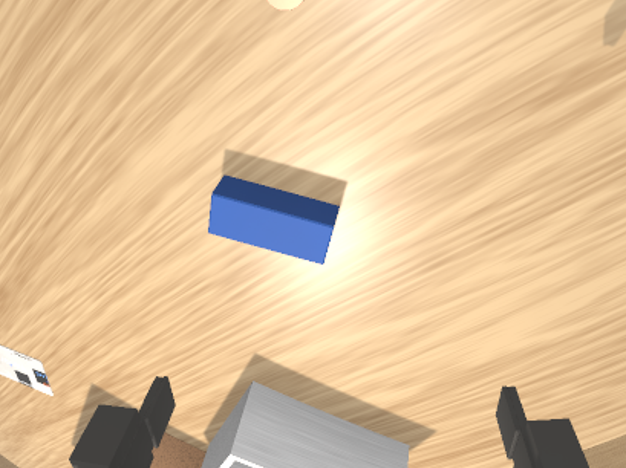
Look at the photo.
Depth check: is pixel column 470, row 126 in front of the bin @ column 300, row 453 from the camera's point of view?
yep

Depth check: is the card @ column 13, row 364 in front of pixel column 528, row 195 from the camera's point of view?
nope

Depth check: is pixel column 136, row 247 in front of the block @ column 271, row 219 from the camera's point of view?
nope

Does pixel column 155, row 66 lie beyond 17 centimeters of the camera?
yep

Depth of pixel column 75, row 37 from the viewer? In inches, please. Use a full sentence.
Seen from the camera, pixel column 75, row 37 lies at a depth of 8.8 inches.

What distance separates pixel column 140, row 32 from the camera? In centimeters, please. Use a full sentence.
The distance between the lens and pixel column 140, row 32 is 21.8 centimeters.

